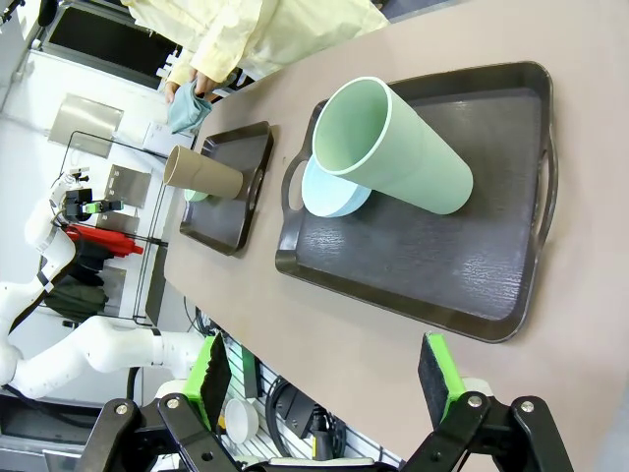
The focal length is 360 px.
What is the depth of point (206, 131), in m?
1.029
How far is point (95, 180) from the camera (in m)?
3.358
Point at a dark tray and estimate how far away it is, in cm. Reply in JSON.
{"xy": [457, 270], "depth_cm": 34.8}
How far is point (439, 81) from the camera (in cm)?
38.4
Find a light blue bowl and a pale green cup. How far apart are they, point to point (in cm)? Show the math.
Light blue bowl: at (328, 196), depth: about 44.6 cm
Pale green cup: at (416, 162), depth: about 27.6 cm
Gap in the image plane: about 6.6 cm
Depth gap = 44.6 - 27.6 = 17.0 cm
Total distance = sqrt(gap in the image plane^2 + depth gap^2) = sqrt(6.6^2 + 17.0^2) = 18.2 cm
